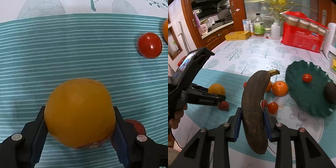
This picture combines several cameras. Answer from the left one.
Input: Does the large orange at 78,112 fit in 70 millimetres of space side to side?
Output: Yes
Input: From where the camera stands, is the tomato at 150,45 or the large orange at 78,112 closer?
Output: The large orange
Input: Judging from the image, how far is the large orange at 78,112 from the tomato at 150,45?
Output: 0.098 metres
